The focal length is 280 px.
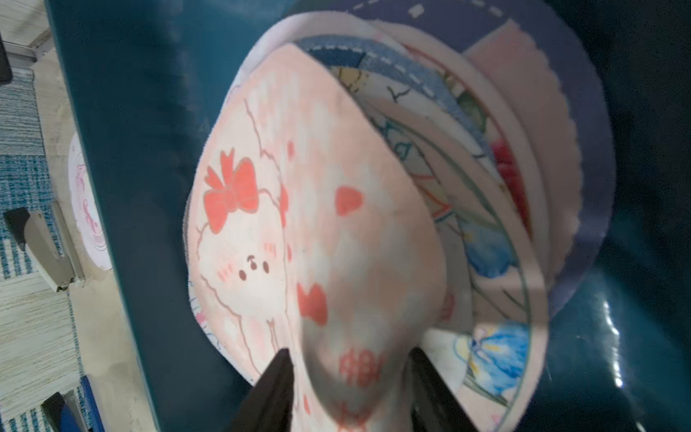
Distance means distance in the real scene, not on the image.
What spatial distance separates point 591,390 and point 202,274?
0.199 meters

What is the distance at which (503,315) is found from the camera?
0.327ft

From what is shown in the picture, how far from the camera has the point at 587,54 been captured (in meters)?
0.090

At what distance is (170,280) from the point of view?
0.606 ft

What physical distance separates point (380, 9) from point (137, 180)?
17.6 cm

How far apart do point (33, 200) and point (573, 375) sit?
81.6 centimetres

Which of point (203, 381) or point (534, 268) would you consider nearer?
point (534, 268)

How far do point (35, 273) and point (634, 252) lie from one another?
0.851m

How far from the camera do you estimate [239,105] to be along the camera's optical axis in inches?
5.10

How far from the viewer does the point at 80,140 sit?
168 mm

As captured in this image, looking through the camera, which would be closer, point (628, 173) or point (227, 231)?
point (628, 173)

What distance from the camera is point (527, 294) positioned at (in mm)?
95

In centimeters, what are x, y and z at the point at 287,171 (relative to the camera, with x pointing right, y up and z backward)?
(-2.1, 1.5, -10.1)

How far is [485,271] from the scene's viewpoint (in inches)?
3.87

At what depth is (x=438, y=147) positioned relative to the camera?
9.8cm

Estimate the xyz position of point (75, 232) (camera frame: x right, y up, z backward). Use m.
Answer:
(-0.446, -0.025, -0.462)

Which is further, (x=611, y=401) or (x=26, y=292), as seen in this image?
(x=26, y=292)
